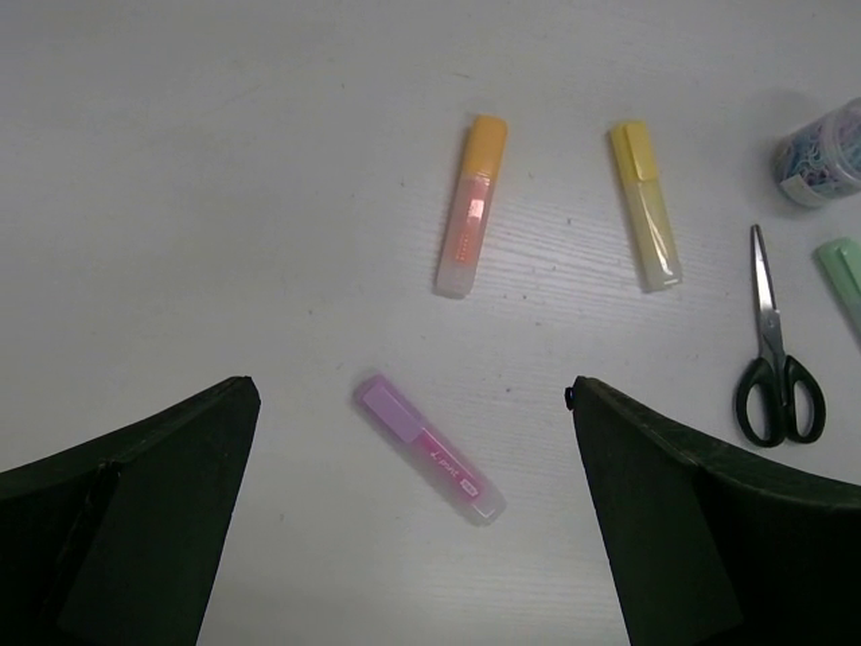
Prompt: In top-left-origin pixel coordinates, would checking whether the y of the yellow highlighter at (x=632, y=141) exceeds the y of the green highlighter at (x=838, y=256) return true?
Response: no

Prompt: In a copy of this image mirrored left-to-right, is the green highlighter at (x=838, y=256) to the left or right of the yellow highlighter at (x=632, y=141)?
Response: left

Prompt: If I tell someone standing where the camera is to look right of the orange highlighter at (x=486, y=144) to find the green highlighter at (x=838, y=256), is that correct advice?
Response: yes

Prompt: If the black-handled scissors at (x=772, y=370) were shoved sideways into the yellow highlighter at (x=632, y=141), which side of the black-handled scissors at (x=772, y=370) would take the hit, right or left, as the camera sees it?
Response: left

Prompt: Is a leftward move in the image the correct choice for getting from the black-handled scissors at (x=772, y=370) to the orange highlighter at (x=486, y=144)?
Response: yes

